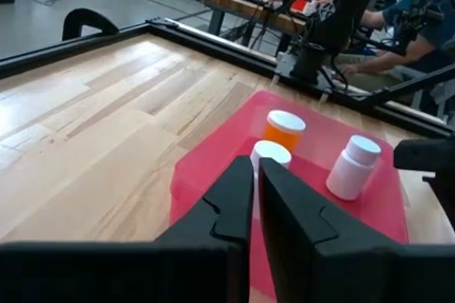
Query: Which is nearer the left edge of the frame, the white bottle at (353, 170) or the white cap at (282, 119)?
Result: The white cap
Query: Between the white bottle at (353, 170) and the white cap at (282, 119), which would max() with key set to pixel x return, the white bottle at (353, 170) or the white cap at (282, 119)?
Result: The white bottle
